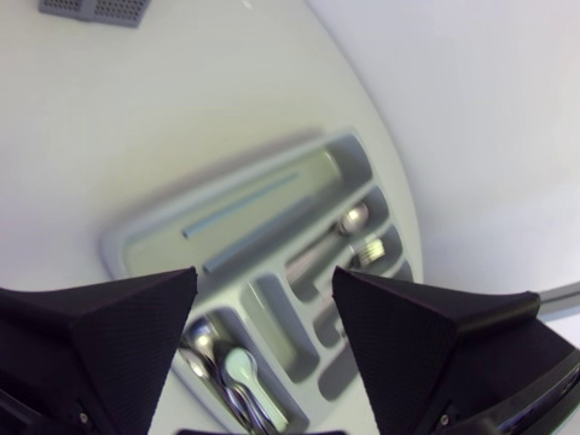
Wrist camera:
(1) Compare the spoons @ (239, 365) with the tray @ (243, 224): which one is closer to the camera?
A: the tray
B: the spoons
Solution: B
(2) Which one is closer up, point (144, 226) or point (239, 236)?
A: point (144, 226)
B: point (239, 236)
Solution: A
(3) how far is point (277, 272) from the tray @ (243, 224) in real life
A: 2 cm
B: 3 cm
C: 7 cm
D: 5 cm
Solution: C
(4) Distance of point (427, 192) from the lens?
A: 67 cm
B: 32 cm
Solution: A
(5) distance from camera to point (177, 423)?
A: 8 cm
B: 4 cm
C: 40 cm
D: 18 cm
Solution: D
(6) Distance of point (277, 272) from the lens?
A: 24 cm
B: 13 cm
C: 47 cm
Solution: A
